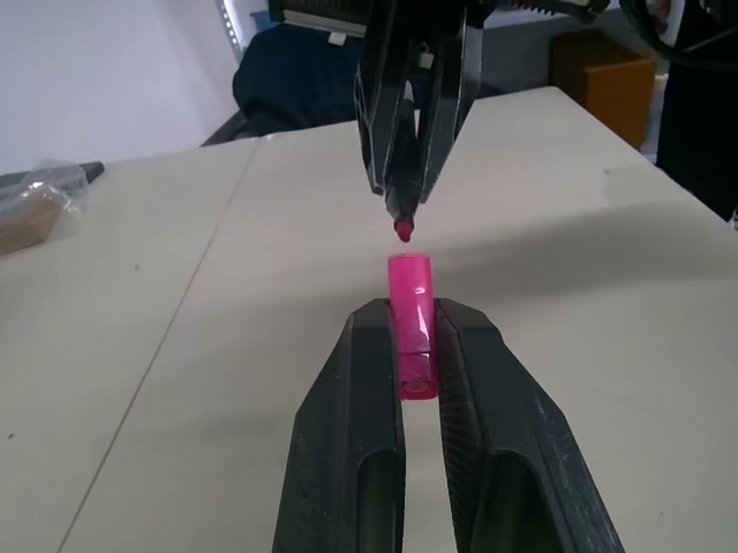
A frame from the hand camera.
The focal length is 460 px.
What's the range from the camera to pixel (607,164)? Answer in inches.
16.1 in

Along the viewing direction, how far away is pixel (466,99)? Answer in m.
0.127 m

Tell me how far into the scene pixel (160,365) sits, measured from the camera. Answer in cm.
29.2 cm

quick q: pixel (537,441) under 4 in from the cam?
Yes

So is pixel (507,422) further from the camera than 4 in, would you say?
No

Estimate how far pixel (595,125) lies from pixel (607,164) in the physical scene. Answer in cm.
10.2 cm

